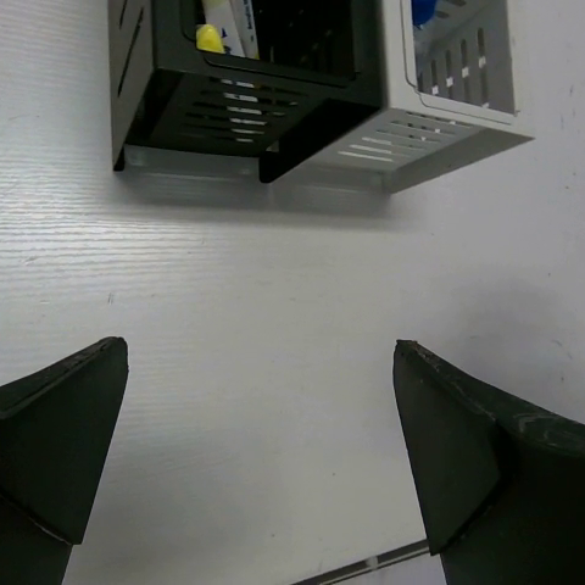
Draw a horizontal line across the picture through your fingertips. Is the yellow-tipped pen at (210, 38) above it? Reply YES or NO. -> YES.
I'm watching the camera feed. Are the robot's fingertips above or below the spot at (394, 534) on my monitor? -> Above.
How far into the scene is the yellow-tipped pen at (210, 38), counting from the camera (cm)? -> ~19 centimetres.
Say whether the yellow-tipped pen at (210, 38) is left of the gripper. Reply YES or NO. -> YES.
